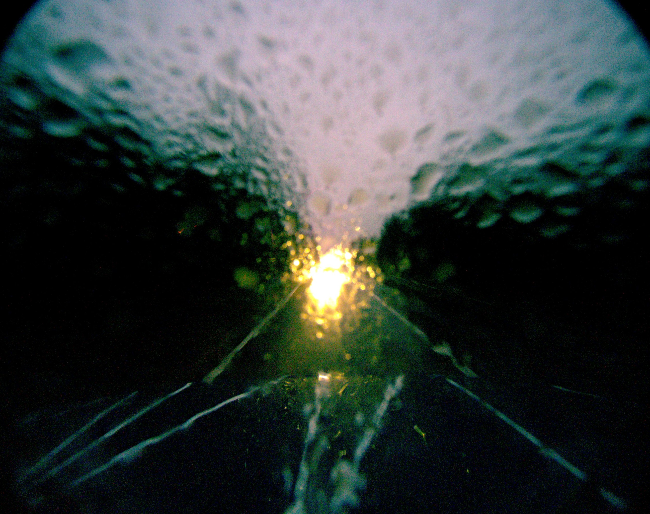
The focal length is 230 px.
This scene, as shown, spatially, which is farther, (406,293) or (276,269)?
(276,269)

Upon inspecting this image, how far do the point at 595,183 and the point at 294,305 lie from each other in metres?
19.8

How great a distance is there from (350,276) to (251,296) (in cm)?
862

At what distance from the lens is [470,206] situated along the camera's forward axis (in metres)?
21.1

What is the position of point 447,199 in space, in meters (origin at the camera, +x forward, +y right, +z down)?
(24.79, 13.21, -6.49)

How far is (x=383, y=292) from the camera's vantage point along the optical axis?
33.5ft

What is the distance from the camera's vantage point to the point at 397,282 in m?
13.8

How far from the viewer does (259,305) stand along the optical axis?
861 centimetres

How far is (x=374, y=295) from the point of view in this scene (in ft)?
30.5

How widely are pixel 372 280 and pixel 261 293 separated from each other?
273 inches

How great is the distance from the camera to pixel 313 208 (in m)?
24.9

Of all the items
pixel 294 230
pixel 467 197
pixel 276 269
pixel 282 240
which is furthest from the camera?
pixel 294 230

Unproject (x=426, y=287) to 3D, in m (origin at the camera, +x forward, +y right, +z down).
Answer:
(11.90, 5.21, 1.44)

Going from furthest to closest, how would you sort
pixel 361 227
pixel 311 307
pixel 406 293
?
1. pixel 406 293
2. pixel 311 307
3. pixel 361 227

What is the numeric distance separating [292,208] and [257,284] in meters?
11.3

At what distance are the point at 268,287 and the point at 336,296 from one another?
6.01 metres

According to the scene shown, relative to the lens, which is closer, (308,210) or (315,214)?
(315,214)

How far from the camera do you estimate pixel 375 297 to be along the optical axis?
9027 mm

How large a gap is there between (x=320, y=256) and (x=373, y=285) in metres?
50.6

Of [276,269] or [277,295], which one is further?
[276,269]

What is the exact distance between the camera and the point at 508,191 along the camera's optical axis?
17.6 meters

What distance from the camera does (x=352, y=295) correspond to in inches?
373

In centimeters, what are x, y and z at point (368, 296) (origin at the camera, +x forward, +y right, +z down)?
(940, 172, 150)
